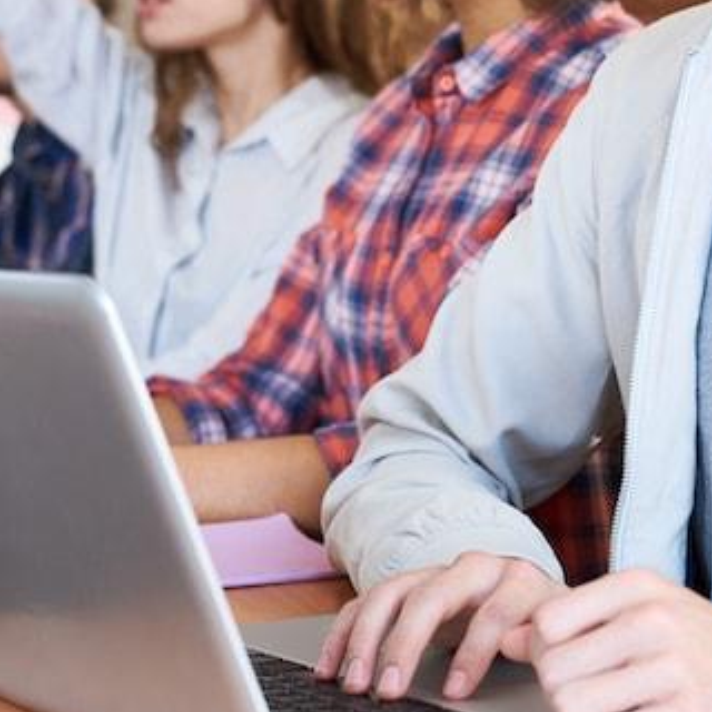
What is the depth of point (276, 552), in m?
1.71
